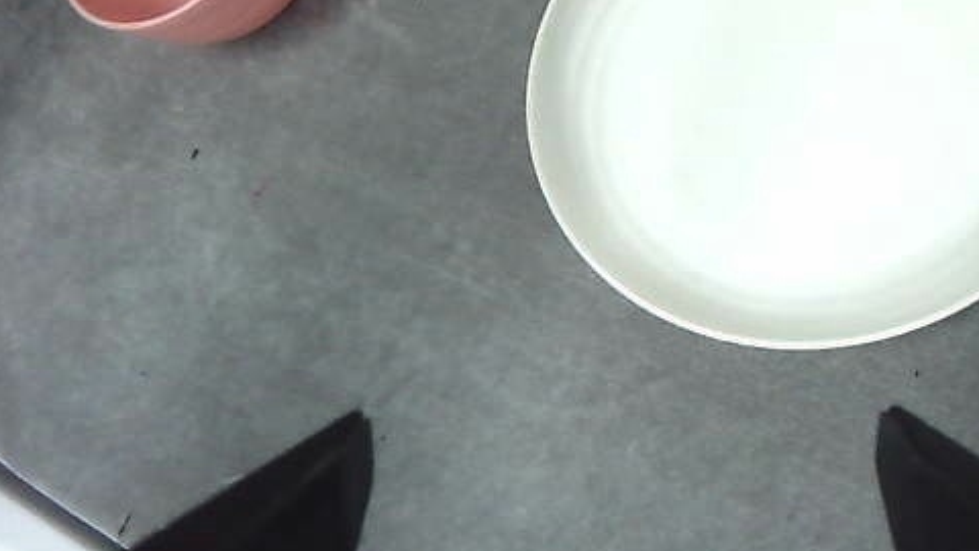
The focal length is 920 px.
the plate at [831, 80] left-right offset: 7.6 centimeters right
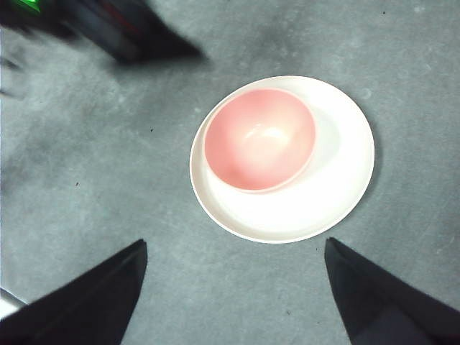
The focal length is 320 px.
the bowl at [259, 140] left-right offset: 2.9 centimeters right
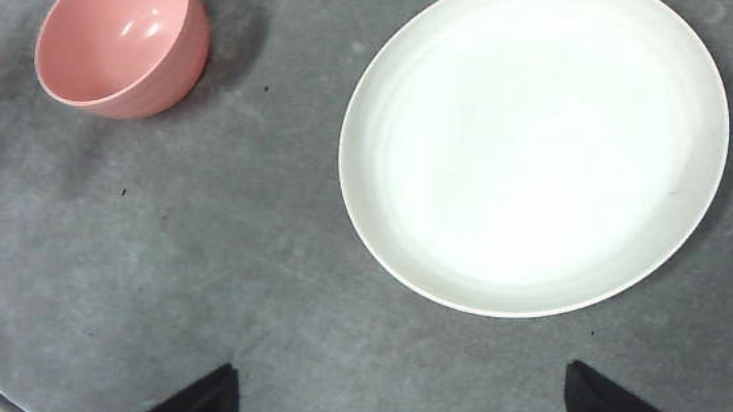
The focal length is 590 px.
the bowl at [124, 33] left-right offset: 20.4 centimeters left
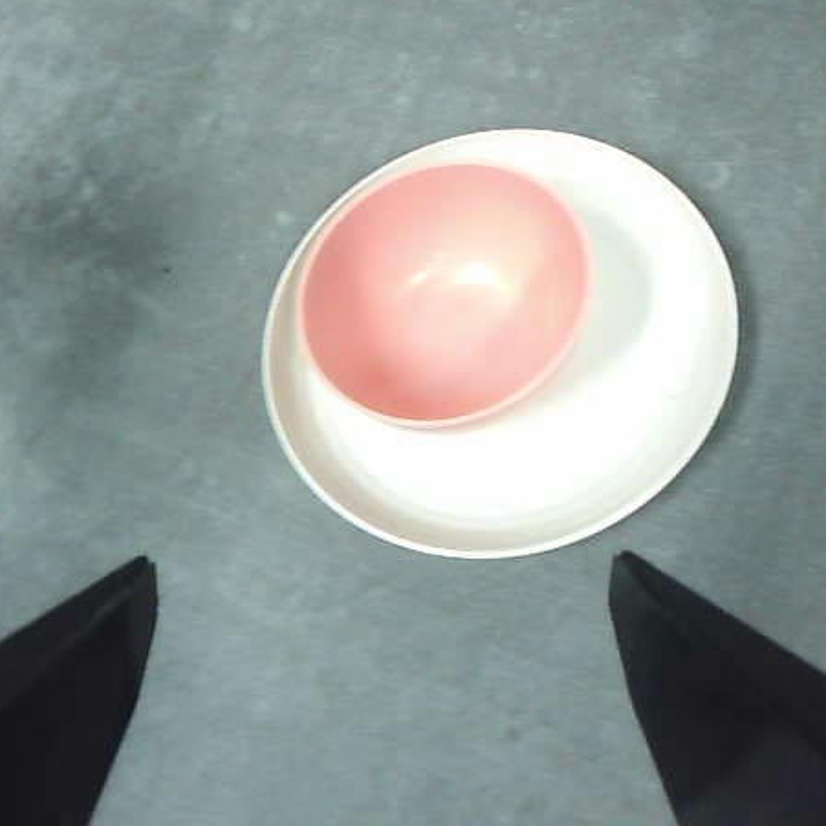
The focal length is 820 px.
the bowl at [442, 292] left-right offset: 2.9 centimeters right
